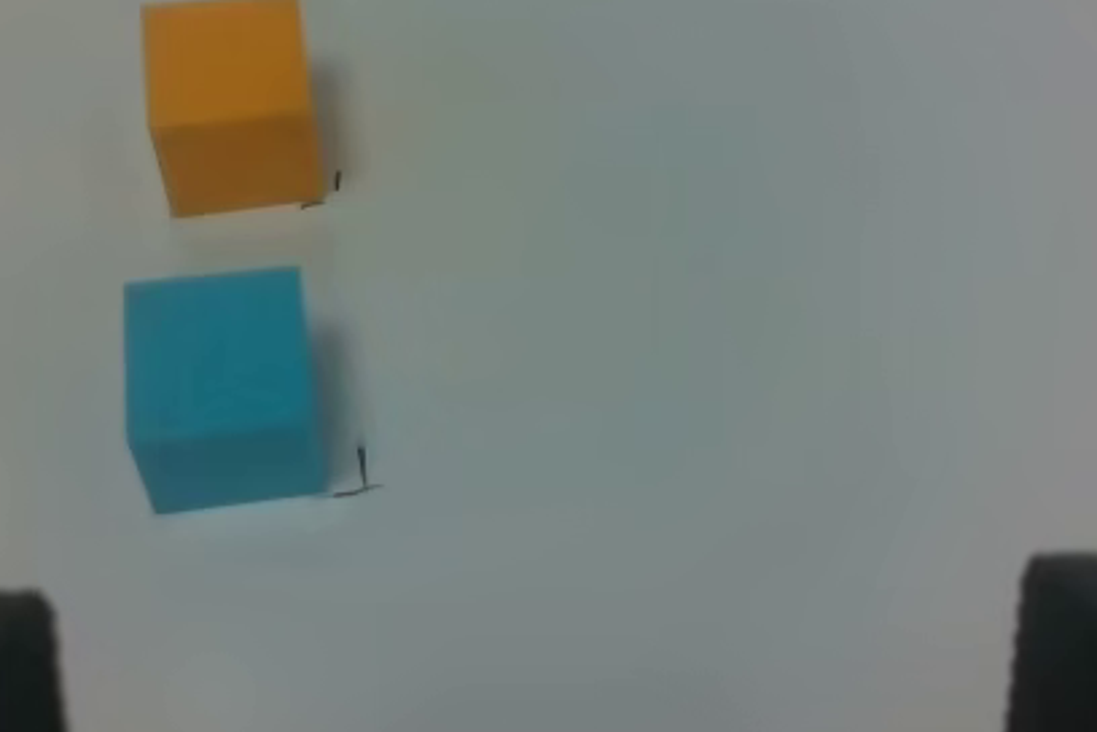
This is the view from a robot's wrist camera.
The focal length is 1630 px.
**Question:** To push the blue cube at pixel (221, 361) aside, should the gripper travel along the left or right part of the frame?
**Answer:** left

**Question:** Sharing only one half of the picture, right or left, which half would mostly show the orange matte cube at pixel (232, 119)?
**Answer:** left

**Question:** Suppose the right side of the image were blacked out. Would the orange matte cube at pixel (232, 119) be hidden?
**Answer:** no

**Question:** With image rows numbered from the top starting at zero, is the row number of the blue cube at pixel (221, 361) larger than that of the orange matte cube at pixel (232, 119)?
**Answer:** yes

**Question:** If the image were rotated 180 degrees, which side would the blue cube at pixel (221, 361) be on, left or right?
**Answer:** right

